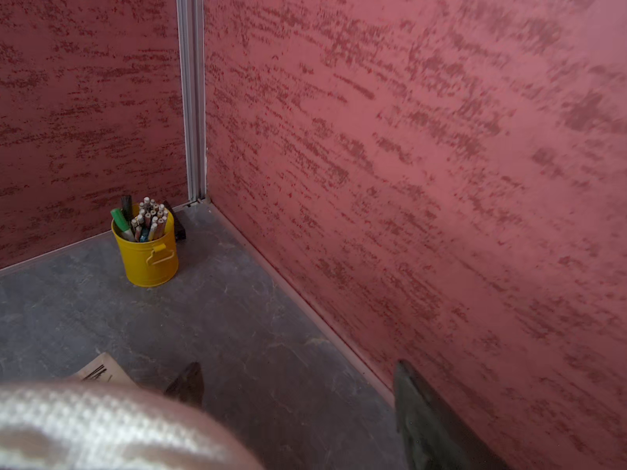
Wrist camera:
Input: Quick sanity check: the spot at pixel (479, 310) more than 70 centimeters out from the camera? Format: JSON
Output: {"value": false}
